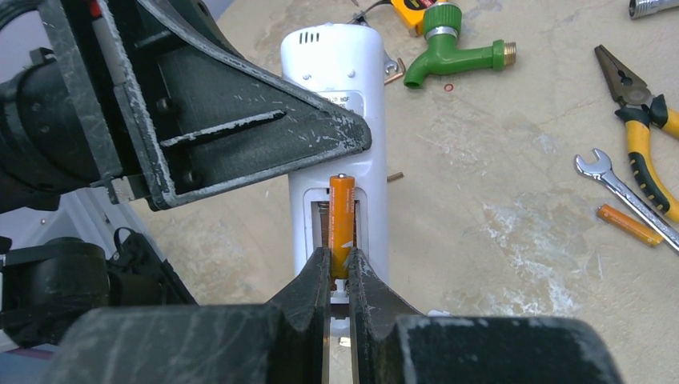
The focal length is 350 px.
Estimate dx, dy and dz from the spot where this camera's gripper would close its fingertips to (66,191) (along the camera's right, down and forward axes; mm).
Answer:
(-138, -29, 24)

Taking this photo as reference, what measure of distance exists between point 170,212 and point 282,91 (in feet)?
1.211

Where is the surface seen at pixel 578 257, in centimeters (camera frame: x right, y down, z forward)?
(18.2, 4.7, 26.9)

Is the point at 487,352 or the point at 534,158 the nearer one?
the point at 487,352

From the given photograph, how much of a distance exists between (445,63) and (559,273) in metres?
0.215

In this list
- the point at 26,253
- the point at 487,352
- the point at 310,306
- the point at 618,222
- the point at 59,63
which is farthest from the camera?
the point at 26,253

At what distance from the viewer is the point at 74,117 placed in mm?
141

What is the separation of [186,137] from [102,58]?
0.047 meters

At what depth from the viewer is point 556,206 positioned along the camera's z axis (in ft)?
0.938

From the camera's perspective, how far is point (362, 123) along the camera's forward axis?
0.449ft

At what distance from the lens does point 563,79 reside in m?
0.315

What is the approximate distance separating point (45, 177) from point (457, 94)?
0.328 m

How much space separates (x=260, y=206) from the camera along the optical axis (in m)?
0.394

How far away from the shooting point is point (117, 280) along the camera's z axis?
0.349 meters

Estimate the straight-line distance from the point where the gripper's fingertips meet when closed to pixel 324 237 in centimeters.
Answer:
1.5

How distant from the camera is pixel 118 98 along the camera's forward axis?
128 mm

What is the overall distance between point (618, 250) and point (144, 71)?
325mm

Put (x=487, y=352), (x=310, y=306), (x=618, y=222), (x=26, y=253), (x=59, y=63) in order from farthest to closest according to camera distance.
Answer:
(x=26, y=253)
(x=618, y=222)
(x=59, y=63)
(x=310, y=306)
(x=487, y=352)

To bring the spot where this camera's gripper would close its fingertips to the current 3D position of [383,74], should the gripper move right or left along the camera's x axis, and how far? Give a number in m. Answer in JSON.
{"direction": "right", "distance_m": 0.018}

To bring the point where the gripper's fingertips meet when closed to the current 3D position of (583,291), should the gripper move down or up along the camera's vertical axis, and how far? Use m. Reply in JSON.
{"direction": "down", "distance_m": 0.046}

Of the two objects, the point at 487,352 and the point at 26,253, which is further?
the point at 26,253

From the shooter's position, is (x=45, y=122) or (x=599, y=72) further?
(x=599, y=72)

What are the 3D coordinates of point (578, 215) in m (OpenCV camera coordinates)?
(0.188, 0.015, 0.278)

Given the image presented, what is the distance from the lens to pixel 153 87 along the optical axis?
0.438 ft

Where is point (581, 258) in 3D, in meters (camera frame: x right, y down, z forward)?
(0.184, 0.048, 0.269)

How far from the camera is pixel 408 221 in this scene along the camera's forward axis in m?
0.327

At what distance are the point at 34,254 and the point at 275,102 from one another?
0.291m
